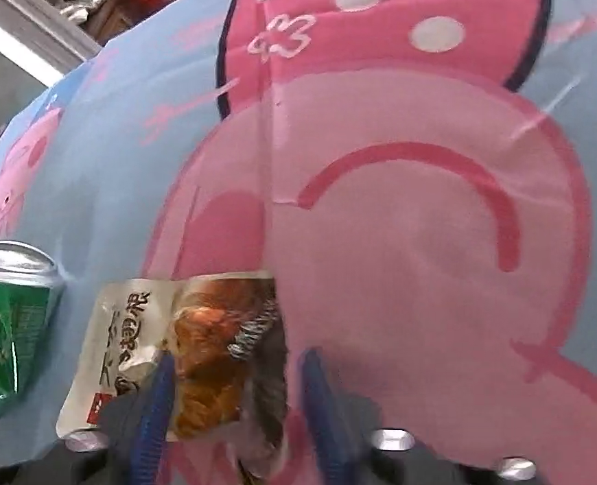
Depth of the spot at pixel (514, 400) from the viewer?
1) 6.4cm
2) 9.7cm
2
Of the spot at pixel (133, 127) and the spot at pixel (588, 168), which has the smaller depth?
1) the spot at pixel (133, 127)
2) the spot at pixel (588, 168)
2
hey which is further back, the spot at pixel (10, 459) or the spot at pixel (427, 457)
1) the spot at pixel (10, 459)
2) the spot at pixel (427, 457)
1
